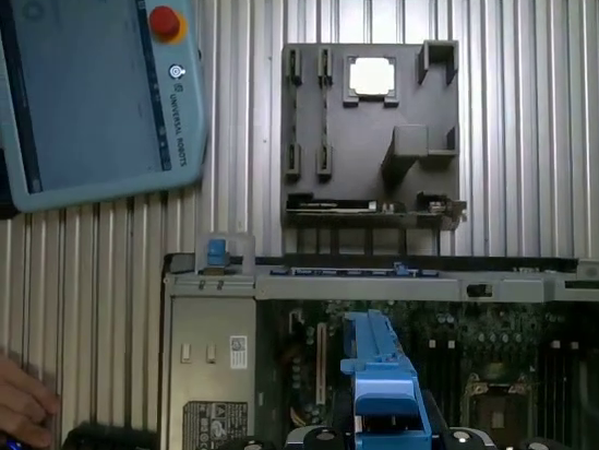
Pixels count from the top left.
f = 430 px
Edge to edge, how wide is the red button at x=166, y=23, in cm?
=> 3.1 cm.
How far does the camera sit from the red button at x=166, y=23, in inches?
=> 17.6 in.
